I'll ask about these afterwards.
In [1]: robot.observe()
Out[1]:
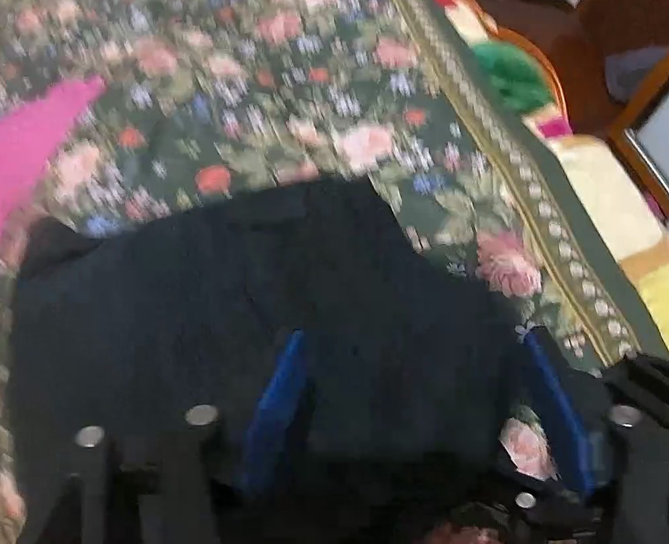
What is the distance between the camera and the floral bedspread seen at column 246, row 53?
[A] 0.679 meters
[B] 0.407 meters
[B]

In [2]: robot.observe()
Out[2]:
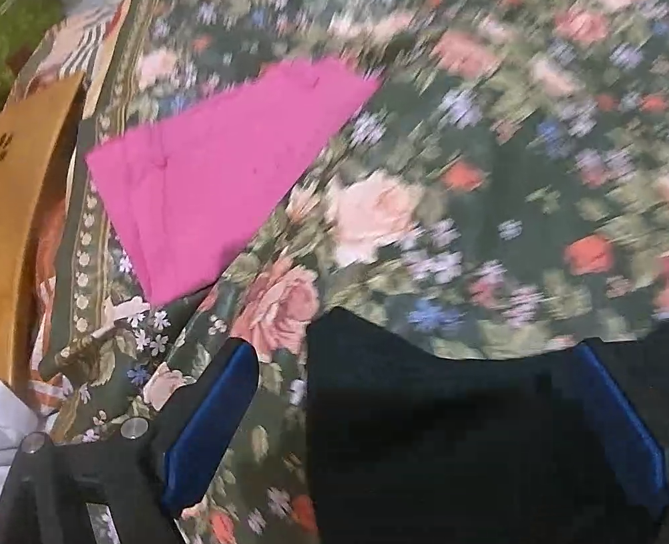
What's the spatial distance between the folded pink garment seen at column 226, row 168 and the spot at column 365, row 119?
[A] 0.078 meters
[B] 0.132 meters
[B]

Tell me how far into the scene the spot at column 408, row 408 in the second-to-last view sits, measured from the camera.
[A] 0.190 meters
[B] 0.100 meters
[A]

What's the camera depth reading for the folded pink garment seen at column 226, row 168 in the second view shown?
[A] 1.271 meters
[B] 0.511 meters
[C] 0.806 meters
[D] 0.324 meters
[D]

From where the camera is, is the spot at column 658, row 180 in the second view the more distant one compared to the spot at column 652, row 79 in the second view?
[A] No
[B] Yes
[A]

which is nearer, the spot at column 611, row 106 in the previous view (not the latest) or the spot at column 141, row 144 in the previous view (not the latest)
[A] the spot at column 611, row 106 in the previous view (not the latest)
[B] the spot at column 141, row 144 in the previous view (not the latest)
[B]

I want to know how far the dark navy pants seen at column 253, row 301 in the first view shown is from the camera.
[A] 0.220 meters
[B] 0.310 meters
[A]

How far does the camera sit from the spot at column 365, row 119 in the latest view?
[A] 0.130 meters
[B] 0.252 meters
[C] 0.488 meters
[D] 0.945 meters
[B]

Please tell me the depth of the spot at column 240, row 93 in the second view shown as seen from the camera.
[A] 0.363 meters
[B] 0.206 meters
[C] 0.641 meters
[A]

